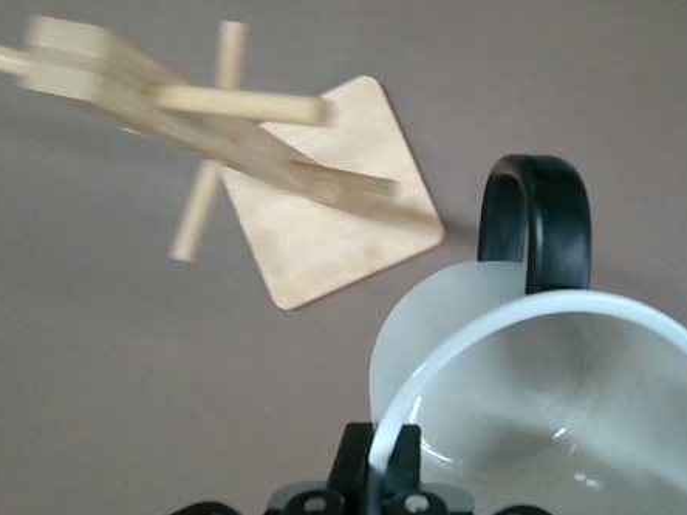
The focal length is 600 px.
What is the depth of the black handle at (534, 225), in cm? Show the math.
Physical span ≈ 3.4 cm
Edges: (534, 156), (534, 291)
Apparent span = 291 − 156 = 135 px
Distance = focal length × physical span ÷ apparent span = 600 × 3.4 ÷ 135 = 15.1 cm
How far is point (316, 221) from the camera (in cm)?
52.2
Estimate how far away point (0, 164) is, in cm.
56.7
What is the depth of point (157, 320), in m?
0.544
